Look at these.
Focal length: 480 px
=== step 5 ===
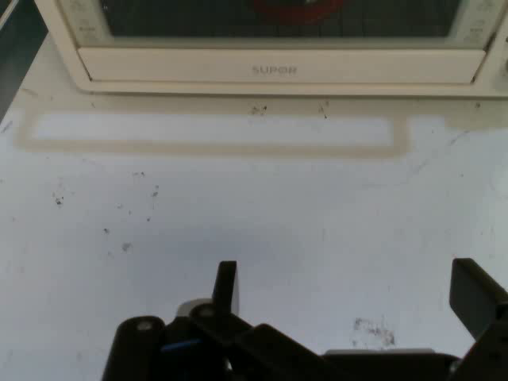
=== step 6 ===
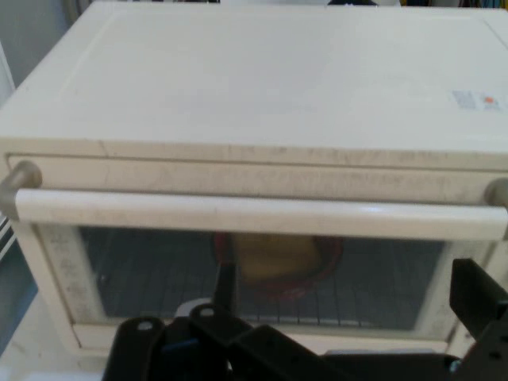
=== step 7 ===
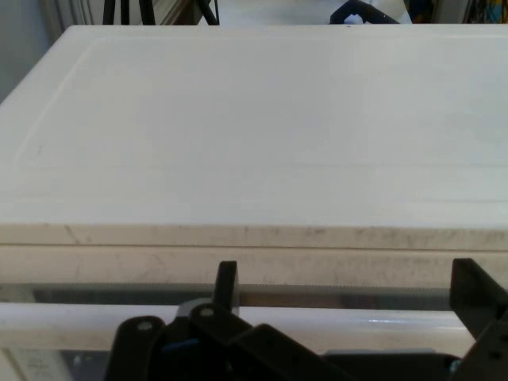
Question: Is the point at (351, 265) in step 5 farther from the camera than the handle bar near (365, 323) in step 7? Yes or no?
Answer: yes

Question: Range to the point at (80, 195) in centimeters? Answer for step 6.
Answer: ~35.4 cm

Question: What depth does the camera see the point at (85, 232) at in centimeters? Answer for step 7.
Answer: ~27.0 cm

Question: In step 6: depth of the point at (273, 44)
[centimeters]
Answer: ~49.4 cm

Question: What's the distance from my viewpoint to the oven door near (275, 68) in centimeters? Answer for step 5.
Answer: ~42.3 cm

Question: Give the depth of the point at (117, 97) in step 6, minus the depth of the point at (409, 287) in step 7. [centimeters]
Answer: 12.4 cm

